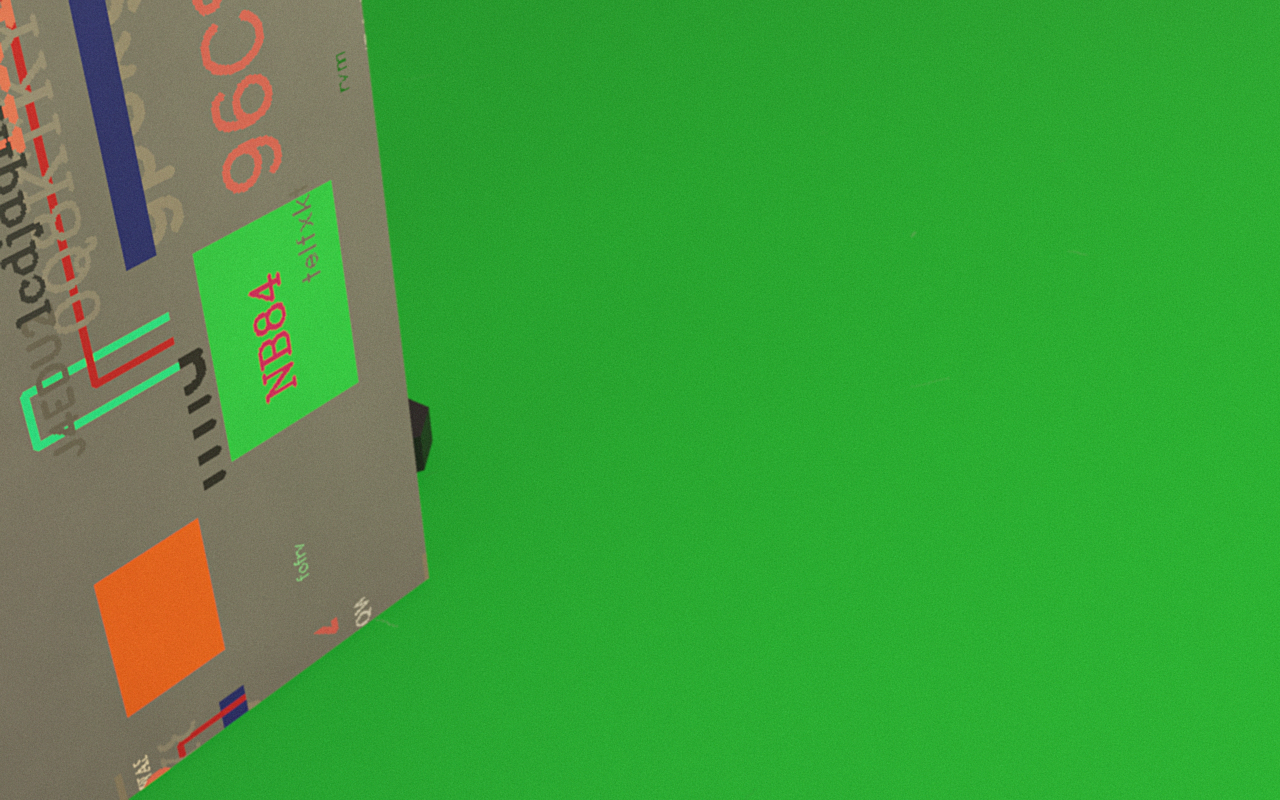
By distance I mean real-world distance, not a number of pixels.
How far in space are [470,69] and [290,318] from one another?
27.5cm

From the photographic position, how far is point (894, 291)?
497mm

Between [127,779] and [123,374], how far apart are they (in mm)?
85

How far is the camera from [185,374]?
1.089 ft

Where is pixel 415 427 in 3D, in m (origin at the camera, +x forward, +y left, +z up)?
(0.437, 0.051, -0.006)

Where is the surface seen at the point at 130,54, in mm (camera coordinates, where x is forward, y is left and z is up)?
(297, 79, 54)

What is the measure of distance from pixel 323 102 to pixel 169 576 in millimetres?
90

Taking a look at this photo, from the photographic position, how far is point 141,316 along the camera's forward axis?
31.9cm

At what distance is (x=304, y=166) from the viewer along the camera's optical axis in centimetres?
33.6

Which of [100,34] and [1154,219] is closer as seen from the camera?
[100,34]

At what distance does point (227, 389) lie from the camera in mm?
341

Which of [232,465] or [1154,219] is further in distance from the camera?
[1154,219]

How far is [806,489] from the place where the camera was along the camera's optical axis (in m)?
0.43

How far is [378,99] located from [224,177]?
0.28 metres

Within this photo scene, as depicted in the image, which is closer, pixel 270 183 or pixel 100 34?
pixel 100 34

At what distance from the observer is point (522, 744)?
0.37 metres

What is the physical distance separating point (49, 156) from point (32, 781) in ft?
0.38

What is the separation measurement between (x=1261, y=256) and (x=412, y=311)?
22.4 centimetres

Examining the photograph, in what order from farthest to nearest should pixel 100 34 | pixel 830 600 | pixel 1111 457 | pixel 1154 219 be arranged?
1. pixel 1154 219
2. pixel 1111 457
3. pixel 830 600
4. pixel 100 34

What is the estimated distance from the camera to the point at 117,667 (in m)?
0.34

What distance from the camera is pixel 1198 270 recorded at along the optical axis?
50.2cm

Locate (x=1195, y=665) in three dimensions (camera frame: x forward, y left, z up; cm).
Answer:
(38.4, -11.1, -5.3)

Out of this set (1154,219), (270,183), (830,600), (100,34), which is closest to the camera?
(100,34)
